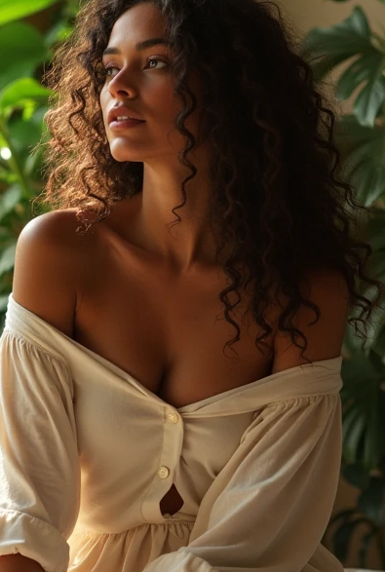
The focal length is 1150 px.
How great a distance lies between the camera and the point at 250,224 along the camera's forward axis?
5.55 ft

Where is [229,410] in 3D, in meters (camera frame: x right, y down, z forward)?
(0.05, 0.18, 1.63)

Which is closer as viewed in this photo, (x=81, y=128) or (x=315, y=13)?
(x=81, y=128)

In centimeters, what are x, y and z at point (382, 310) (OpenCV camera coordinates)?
(33, 4, 205)

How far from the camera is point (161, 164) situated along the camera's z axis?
1.68 meters

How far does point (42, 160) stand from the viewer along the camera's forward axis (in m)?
2.71

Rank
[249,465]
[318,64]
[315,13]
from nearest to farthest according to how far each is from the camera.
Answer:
[249,465]
[318,64]
[315,13]

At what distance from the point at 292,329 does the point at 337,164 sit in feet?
1.00

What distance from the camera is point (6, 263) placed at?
2522 millimetres

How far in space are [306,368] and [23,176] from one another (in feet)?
3.89

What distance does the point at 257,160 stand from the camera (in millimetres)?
1698

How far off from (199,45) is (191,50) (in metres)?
0.04

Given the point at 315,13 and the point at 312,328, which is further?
the point at 315,13

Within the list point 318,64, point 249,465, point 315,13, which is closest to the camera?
point 249,465

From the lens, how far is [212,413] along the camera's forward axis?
163 centimetres

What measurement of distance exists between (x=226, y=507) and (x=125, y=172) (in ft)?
1.94

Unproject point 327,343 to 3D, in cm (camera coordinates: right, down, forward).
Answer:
(20, 8, 169)

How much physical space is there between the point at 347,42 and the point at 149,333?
0.96 metres

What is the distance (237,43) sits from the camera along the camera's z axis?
1672mm

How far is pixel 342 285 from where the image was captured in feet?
5.66

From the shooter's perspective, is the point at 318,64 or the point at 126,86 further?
the point at 318,64

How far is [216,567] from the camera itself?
152cm

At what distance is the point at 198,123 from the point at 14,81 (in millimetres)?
1140
